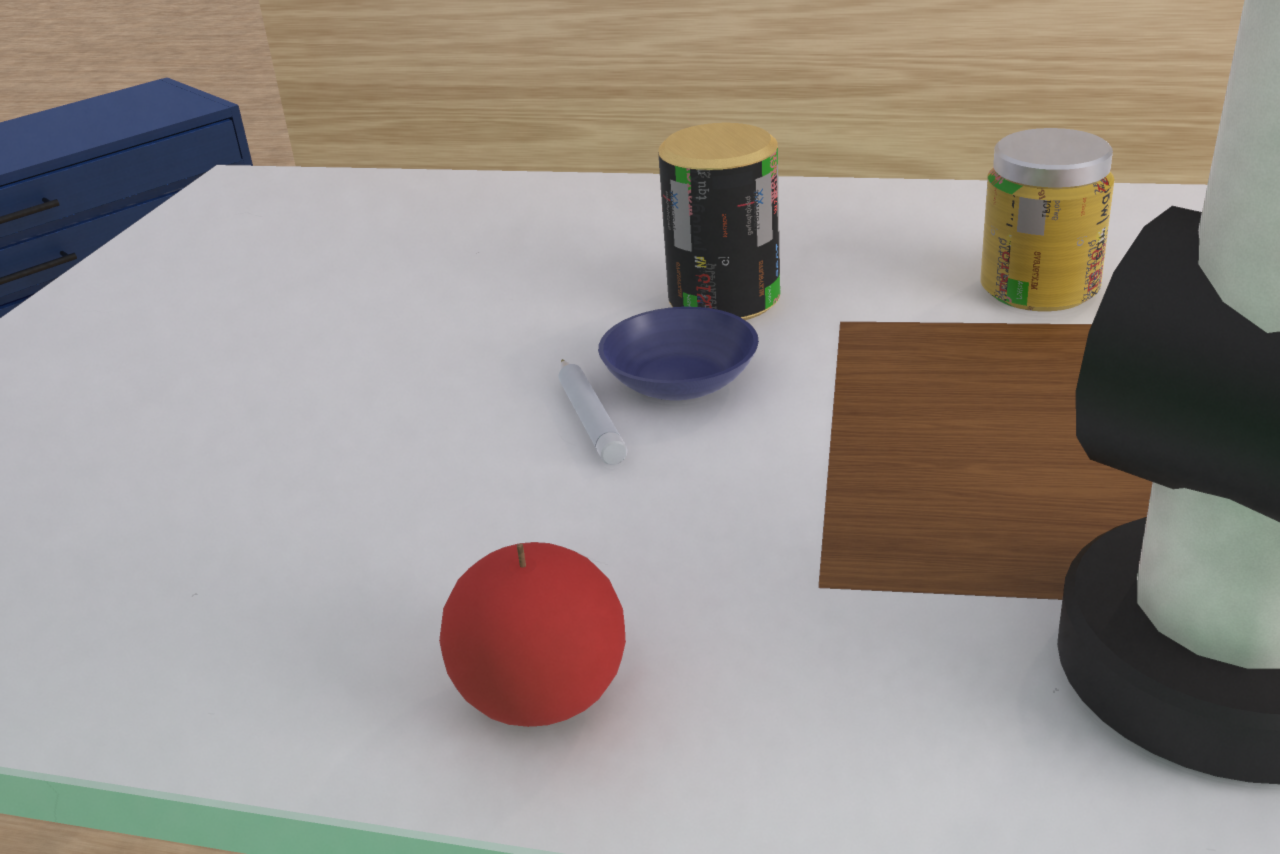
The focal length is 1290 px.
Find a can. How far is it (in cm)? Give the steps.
Location: (721, 218)
Edge pixels: (717, 123), (721, 309)
Span in the image = √((721 - 717)² + (309 - 123)²) = 186 px
Real span ≈ 11.7 cm
Distance from the camera = focal length × real span / span in the image = 1290 × 11.7 / 186 = 81.1 cm
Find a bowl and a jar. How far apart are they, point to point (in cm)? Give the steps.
Bowl: pixel (678, 351), depth ≈ 79.1 cm
Jar: pixel (1047, 218), depth ≈ 77.4 cm
Offset in the image plane ≈ 23.4 cm
Depth offset = 79.1 - 77.4 = 1.7 cm
Distance = √(offset in the image plane² + depth offset²) = √(23.4² + 1.7²) = 23.5 cm
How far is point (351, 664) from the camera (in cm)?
57.7
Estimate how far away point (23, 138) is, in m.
2.146
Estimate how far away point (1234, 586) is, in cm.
47.1
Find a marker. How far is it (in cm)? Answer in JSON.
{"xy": [592, 414], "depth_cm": 71.7}
